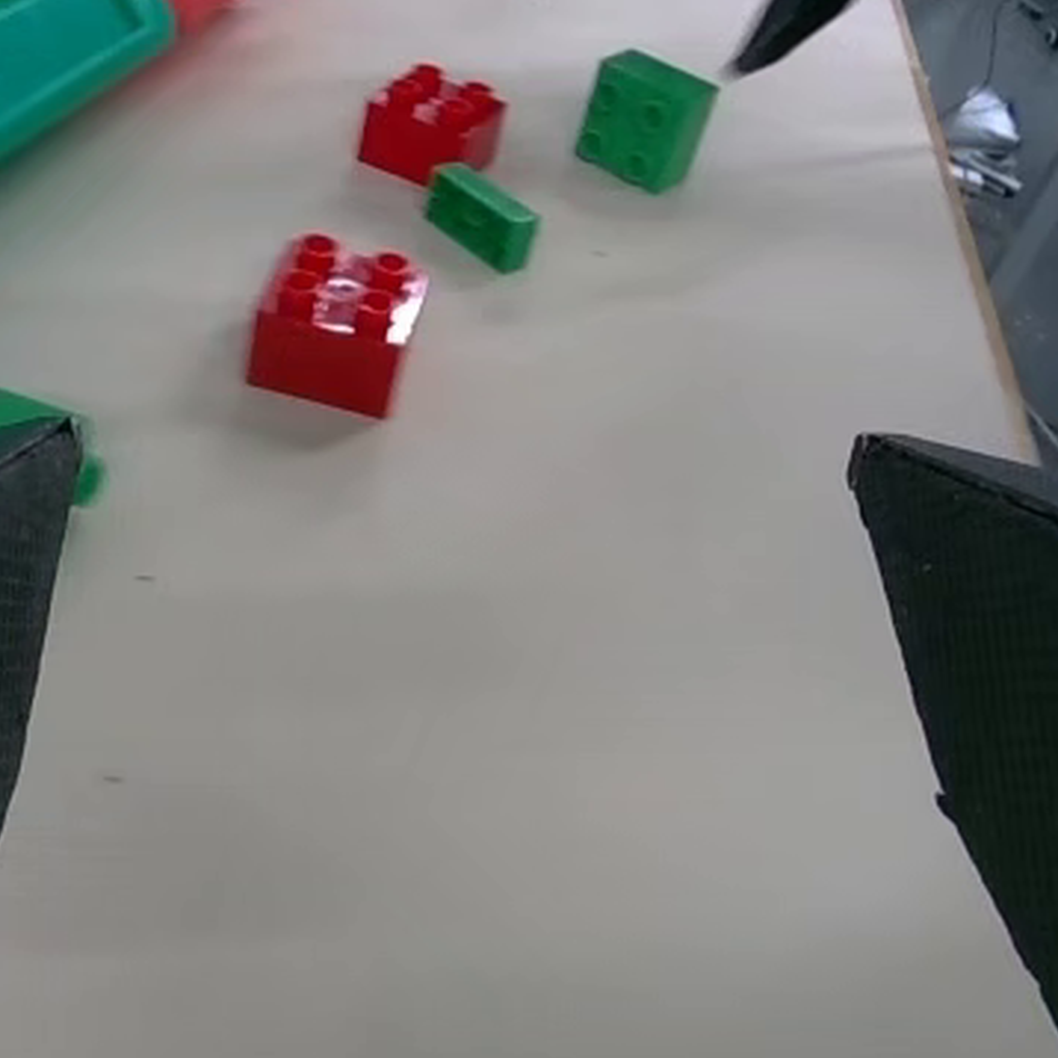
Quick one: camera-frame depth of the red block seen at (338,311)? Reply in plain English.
Around 0.232 meters.
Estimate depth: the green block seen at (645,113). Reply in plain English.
The camera is 0.334 meters from the green block seen at (645,113).
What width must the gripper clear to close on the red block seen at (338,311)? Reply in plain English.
It's about 0.031 meters across.
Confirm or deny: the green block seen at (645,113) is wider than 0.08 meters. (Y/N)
N
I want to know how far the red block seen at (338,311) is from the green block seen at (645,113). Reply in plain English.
Just about 0.147 meters.
